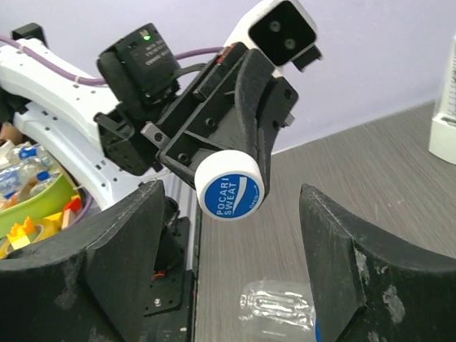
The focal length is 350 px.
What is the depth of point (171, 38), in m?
0.71
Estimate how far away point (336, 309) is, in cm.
9.1
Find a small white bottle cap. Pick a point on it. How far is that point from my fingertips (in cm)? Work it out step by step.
Where the fingertips would meet: at (229, 190), depth ≈ 14.9 cm
Small white bottle cap: at (228, 183), depth ≈ 14.9 cm
Forward = object depth − fingertip depth = 14.9 − 14.9 = 0.0 cm
Right of the fingertips ≈ 0.0 cm
Down from the fingertips ≈ -0.3 cm
Straight-line distance = √(forward² + right² + down²) = √(0.0² + 0.0² + (-0.3)²) = 0.3 cm
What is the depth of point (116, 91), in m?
0.30
